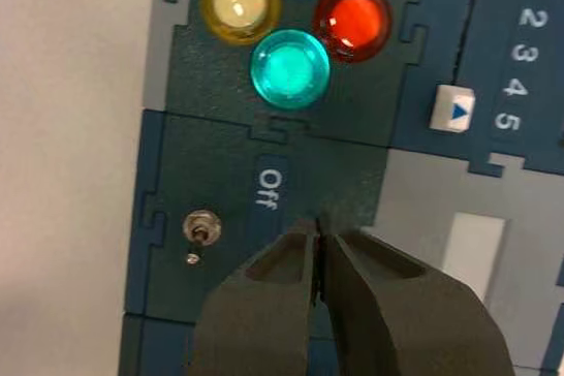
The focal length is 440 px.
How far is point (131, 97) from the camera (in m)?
0.276
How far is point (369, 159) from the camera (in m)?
0.196
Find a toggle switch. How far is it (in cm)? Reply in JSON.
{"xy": [200, 228], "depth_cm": 20.0}
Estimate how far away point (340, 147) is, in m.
0.195
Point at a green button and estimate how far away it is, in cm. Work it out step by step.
Position in the image: (289, 66)
Endpoints: (290, 29), (290, 110)
Size in the image = 110 - 29 = 81 px
Actual size ≈ 3.3 cm
Depth = focal length * actual size / size in the image = 440 * 3.3 / 81 = 17.9 cm
